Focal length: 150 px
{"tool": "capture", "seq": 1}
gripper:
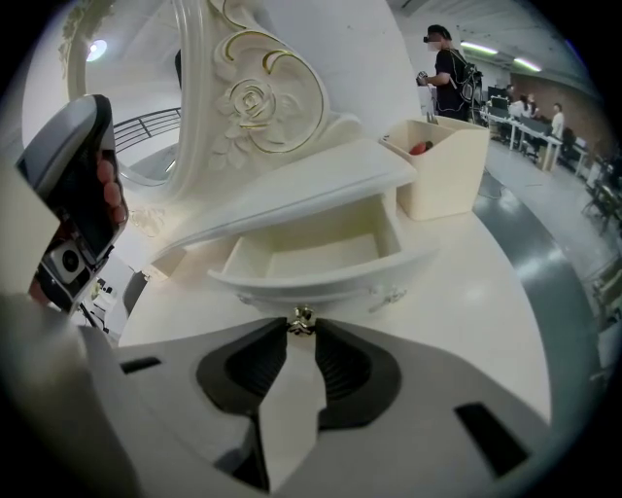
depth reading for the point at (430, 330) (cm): 9.0
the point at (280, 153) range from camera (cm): 18.8
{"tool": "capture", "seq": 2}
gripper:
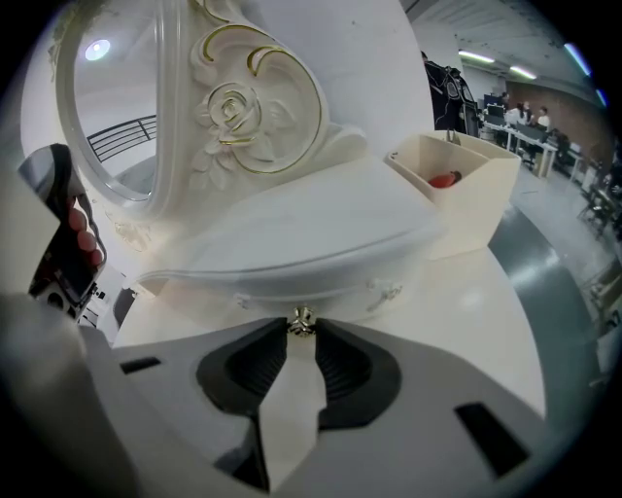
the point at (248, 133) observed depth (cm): 12.2
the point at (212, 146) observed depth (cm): 14.2
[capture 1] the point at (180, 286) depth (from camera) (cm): 28.6
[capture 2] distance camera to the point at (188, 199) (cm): 19.7
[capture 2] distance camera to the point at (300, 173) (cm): 15.8
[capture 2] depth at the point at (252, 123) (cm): 11.4
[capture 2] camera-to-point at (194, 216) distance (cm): 22.0
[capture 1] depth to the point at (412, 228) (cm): 15.6
